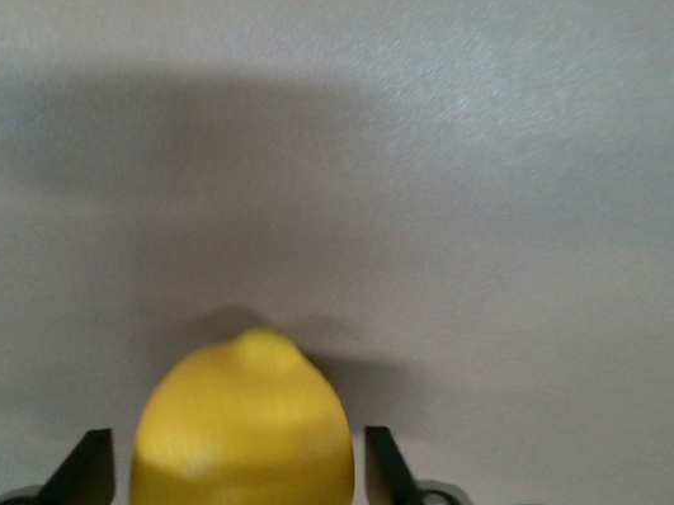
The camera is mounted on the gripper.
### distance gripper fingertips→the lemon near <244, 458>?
The lemon near <244, 458> sits 4.4 cm from the gripper's fingertips.

